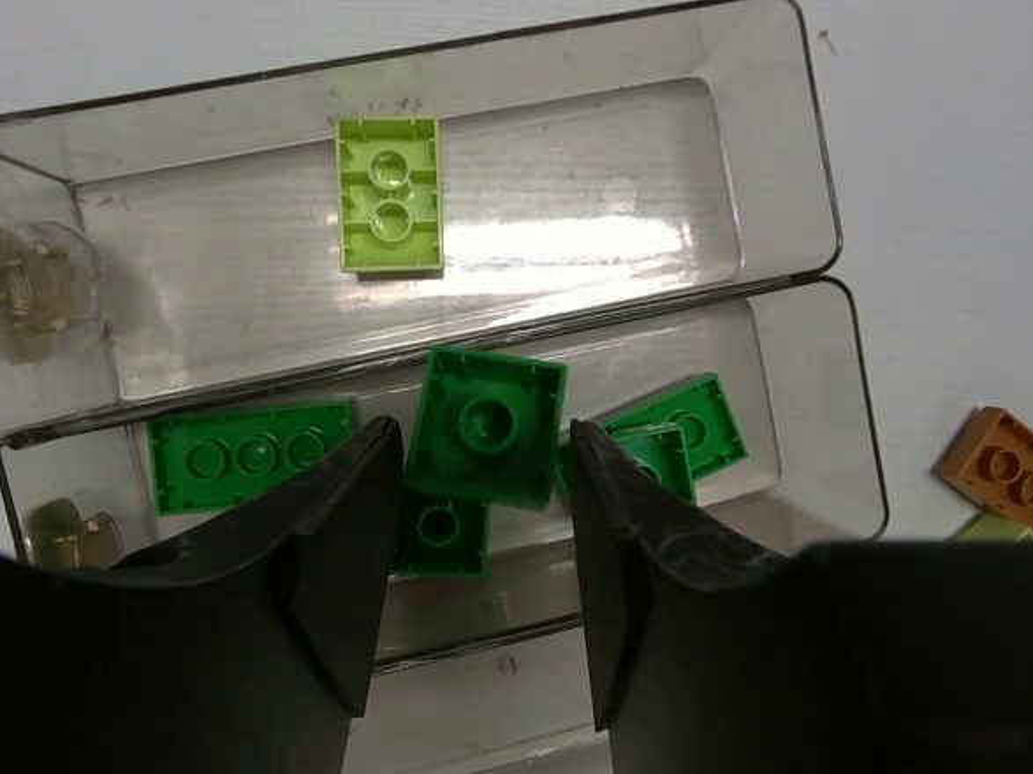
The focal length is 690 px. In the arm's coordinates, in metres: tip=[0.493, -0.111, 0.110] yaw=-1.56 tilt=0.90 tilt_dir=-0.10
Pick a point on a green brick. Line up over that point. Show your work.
Green brick: at (389, 192)
Going straight down, the gripper lands at: (480, 433)
Offset right in the picture ≈ -0.023 m
Offset up in the picture ≈ 0.068 m
Picture right, in the arm's axes = (cos(yaw), sin(yaw)) = (cos(-1.56), sin(-1.56)) = (0.011, -1.000)
Picture up, in the arm's axes = (-sin(yaw), cos(yaw)) = (1.000, 0.011)
Move = offset right · picture right + offset up · picture up = -0.023 · (0.011, -1.000) + 0.068 · (1.000, 0.011) = (0.068, 0.024) m
New position = tip + move = (0.493, -0.111) + (0.068, 0.024) = (0.561, -0.087) m
Length of the move = √(0.068² + 0.024²) = 0.072 m
Lined up already (within 0.02 m)? 0.072 ≥ 0.02, so no
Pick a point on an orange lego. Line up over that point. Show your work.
Orange lego: at (1000, 465)
Going straight down, the gripper lands at: (480, 433)
Offset right in the picture ≈ 0.203 m
Offset up in the picture ≈ -0.023 m
Picture right, in the arm's axes = (cos(yaw), sin(yaw)) = (cos(-1.56), sin(-1.56)) = (0.011, -1.000)
Picture up, in the arm's axes = (-sin(yaw), cos(yaw)) = (1.000, 0.011)
Move = offset right · picture right + offset up · picture up = 0.203 · (0.011, -1.000) + (-0.023) · (1.000, 0.011) = (-0.021, -0.203) m
New position = tip + move = (0.493, -0.111) + (-0.021, -0.203) = (0.472, -0.314) m
Length of the move = √((-0.021)² + (-0.203)²) = 0.204 m
Lined up already (within 0.02 m)? 0.204 ≥ 0.02, so no
